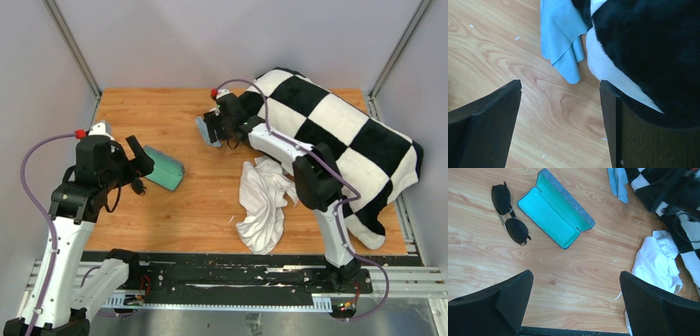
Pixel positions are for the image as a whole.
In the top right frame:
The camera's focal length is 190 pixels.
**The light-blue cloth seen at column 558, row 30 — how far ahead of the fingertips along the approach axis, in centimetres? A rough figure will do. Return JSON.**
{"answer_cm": 8}

